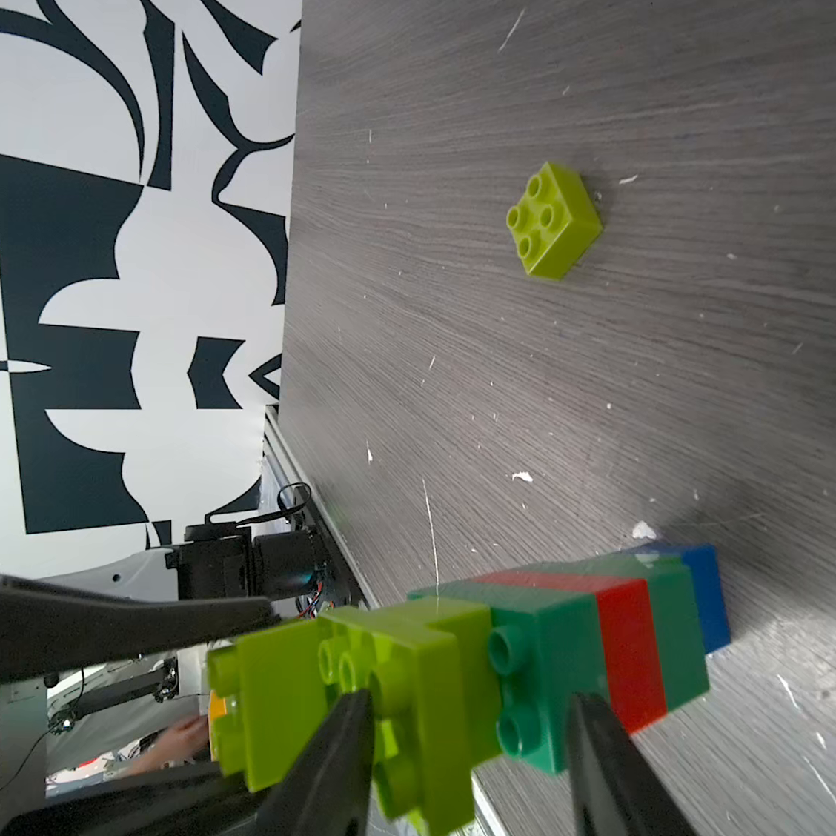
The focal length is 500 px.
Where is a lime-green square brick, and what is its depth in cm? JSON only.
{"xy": [553, 220], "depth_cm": 20.6}
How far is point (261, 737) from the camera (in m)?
0.115
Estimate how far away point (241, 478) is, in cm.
77.5
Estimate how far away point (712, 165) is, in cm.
17.2
